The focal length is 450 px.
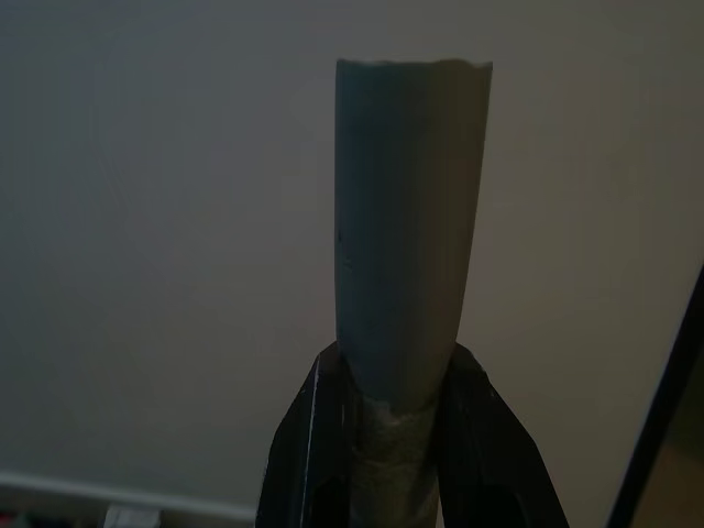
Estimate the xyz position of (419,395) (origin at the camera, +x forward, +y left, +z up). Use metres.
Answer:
(0.081, -0.013, -0.025)

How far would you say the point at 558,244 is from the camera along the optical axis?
46.9 centimetres

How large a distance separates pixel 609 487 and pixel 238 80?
0.667m

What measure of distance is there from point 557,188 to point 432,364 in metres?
0.427

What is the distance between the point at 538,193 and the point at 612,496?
0.424m

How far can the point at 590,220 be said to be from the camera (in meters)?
0.457

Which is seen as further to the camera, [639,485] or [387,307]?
[639,485]

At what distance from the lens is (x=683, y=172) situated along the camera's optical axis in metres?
0.429

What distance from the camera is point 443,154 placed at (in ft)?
0.207

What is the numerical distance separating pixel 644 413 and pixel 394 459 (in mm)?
579

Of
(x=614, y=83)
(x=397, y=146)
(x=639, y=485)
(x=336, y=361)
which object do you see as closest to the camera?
(x=397, y=146)

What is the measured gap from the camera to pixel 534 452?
7.0 centimetres

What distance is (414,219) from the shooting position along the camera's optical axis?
65 millimetres

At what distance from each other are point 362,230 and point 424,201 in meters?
0.010

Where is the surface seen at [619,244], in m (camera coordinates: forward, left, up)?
(0.463, -0.281, 0.017)

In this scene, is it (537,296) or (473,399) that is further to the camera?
(537,296)

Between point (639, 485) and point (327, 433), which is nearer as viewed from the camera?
point (327, 433)

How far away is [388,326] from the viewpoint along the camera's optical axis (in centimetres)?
7.3

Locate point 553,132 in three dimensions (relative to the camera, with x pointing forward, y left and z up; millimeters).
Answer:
(430, -197, 125)

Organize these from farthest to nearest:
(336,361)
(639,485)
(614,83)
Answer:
(639,485) → (614,83) → (336,361)

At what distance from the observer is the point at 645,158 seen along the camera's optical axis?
429mm

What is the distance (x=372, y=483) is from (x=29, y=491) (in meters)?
0.941

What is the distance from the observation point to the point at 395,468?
0.282 feet
